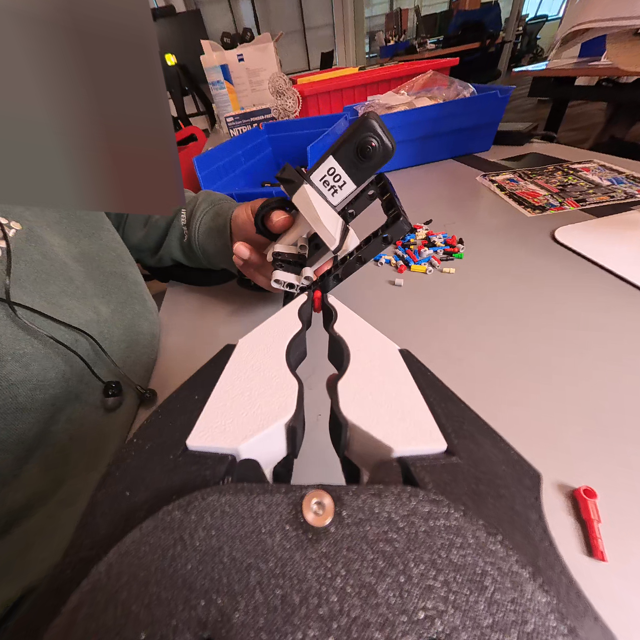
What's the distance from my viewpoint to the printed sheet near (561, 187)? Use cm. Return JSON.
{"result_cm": 41.0}
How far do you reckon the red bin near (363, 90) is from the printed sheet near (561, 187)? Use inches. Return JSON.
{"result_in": 20.9}
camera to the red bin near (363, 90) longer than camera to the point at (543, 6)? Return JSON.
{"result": false}
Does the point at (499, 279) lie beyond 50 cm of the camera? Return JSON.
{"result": false}
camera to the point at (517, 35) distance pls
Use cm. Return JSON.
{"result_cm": 427.4}
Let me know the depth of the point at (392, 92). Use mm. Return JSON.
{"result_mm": 613}
